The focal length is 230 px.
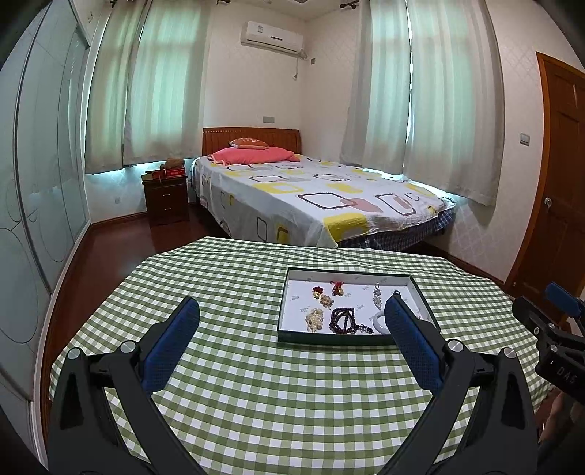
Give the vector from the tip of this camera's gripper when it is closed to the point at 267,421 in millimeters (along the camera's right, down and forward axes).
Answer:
(-35, 231, 108)

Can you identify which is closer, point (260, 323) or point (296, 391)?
point (296, 391)

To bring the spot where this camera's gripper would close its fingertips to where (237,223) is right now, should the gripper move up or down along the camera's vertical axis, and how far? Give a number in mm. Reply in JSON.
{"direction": "up", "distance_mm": 114}

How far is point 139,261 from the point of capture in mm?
1433

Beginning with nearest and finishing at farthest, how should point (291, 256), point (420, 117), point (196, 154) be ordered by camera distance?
point (291, 256), point (420, 117), point (196, 154)

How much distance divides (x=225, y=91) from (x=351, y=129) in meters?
1.56

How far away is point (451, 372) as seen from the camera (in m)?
0.05

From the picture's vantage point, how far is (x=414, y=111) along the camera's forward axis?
1.55 m

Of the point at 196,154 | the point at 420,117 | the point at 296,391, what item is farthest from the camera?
the point at 196,154

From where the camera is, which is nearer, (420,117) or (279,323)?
(279,323)

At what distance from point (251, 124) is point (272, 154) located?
67.5 centimetres

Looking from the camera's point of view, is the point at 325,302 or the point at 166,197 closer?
the point at 325,302

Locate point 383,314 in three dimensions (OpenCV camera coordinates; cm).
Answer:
(20.2, 17.4, 45.2)

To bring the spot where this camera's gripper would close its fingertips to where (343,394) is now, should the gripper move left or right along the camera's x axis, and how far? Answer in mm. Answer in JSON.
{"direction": "right", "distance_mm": 80}

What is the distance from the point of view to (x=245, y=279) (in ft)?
1.83

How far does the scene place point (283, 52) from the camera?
2.33m

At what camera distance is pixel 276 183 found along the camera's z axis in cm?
128.2

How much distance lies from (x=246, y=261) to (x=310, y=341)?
32.8 cm

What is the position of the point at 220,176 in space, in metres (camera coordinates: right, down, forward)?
(-0.541, -0.444, 1.594)

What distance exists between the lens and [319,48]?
225.0cm

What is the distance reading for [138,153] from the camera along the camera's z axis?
71.41 inches

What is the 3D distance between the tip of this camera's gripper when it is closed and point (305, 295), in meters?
0.40

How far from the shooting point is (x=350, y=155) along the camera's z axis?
229.1 cm

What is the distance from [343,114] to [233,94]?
4.439 ft

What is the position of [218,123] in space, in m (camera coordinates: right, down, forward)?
(-0.887, -1.332, 2.340)

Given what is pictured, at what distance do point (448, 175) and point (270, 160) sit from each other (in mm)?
1727

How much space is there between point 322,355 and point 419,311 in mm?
272
